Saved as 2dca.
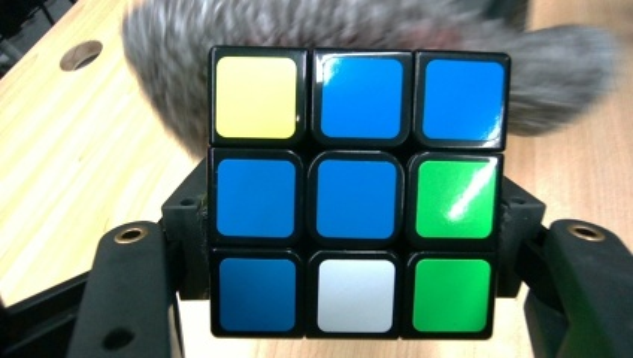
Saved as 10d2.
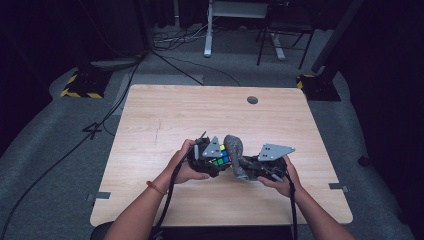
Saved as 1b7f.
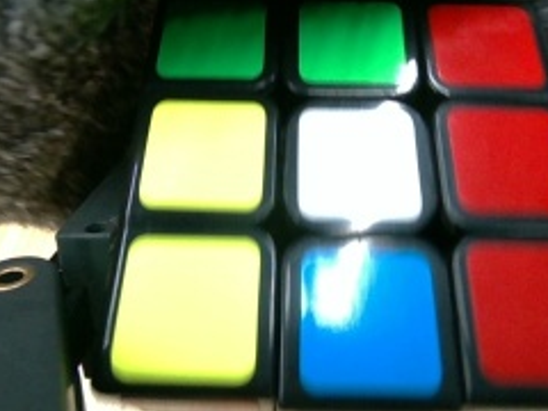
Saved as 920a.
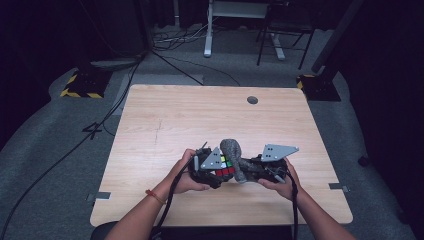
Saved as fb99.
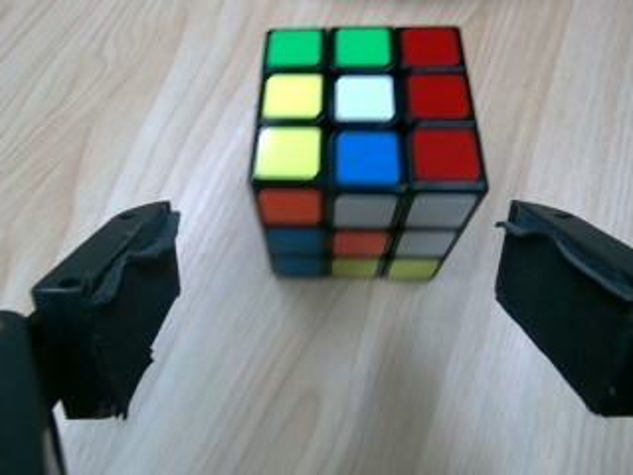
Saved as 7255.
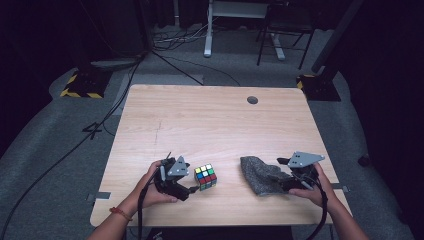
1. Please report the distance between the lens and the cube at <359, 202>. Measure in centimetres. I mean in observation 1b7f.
7.0 centimeters
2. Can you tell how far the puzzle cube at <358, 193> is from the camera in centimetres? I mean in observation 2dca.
7.0 centimeters
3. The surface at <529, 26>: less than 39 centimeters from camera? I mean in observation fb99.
yes
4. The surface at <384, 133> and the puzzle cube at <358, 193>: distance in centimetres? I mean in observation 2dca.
1.4 centimeters
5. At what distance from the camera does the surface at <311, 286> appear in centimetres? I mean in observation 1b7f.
6.6 centimeters
